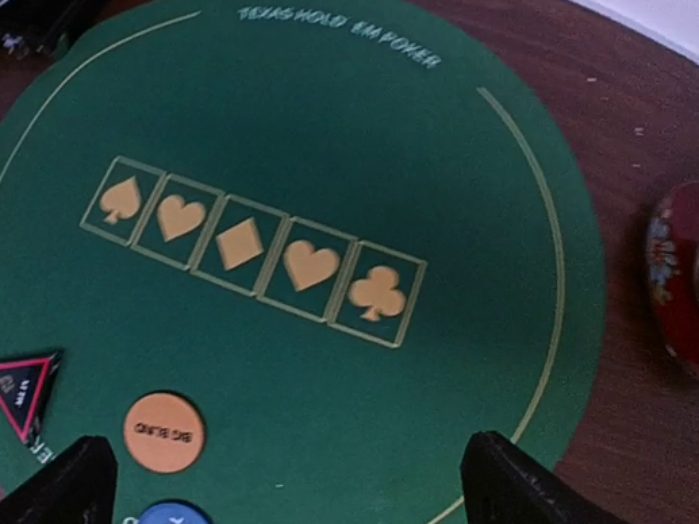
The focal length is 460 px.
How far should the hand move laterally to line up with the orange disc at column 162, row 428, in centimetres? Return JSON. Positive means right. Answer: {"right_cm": -7.3}
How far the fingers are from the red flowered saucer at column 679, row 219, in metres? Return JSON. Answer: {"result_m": 0.343}
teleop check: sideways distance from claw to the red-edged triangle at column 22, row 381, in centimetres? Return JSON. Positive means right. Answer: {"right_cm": -17.3}
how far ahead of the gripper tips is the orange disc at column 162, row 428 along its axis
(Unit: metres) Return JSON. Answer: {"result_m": 0.116}
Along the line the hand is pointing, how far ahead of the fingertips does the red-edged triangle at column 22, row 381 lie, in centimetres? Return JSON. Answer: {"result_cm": 13.0}
